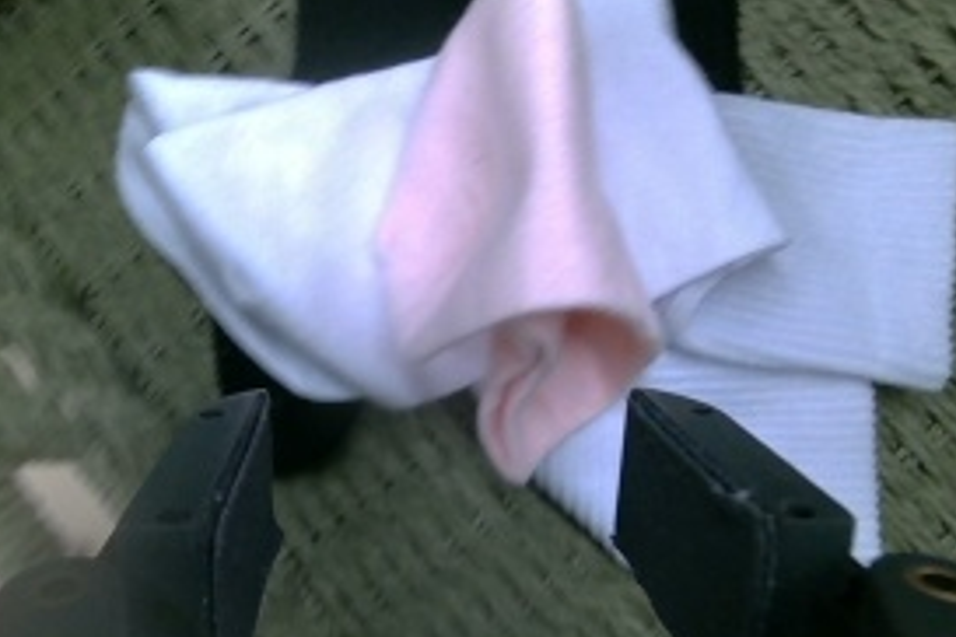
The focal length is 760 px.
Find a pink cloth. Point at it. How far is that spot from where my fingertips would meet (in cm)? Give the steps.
Where the fingertips would meet: at (440, 460), depth ≈ 11.2 cm
Pink cloth: at (509, 271), depth ≈ 13.5 cm
Forward = object depth - fingertip depth = 13.5 - 11.2 = 2.3 cm
Right of the fingertips ≈ 1.4 cm
Down from the fingertips ≈ -3.2 cm
Total distance = √(forward² + right² + down²) = √(2.3² + 1.4² + (-3.2)²) = 4.2 cm
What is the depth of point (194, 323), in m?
0.223
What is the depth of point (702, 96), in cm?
18.0
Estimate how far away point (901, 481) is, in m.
0.200
